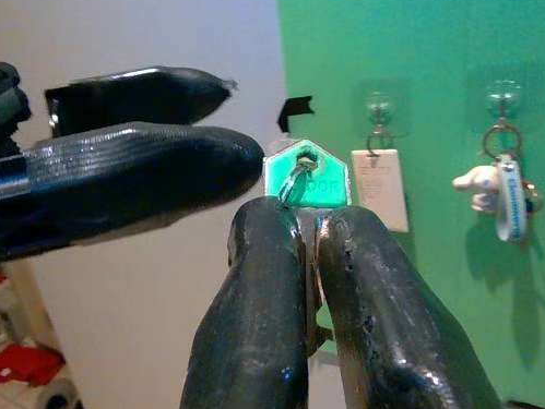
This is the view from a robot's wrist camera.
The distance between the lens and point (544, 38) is 28 cm.
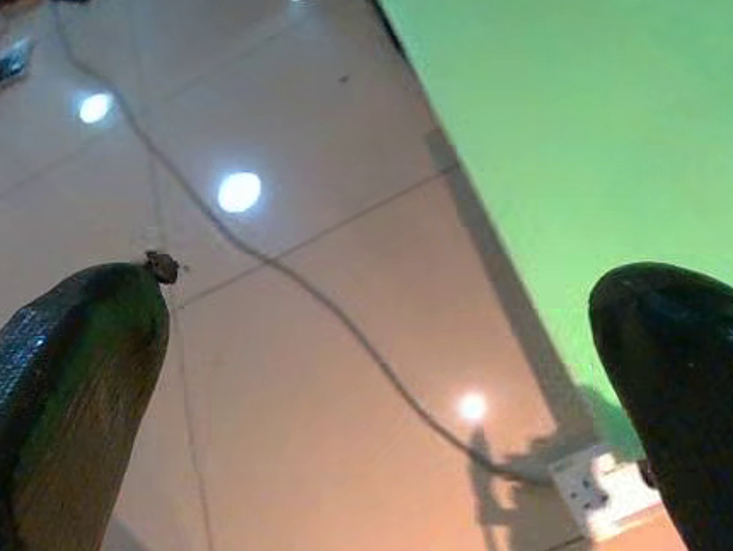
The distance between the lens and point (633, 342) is 9 cm.
